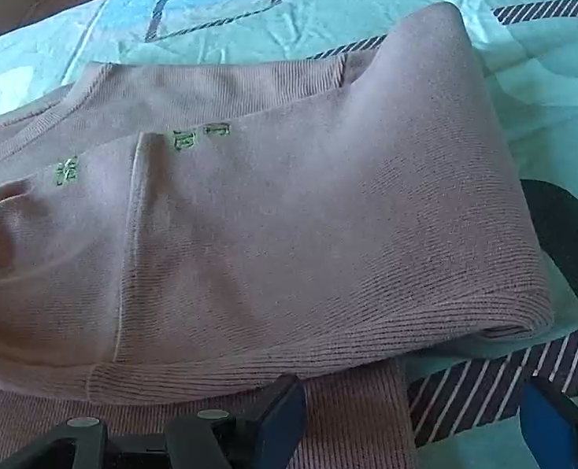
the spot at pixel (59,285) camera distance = 209 mm
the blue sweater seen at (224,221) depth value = No blue sweater visible
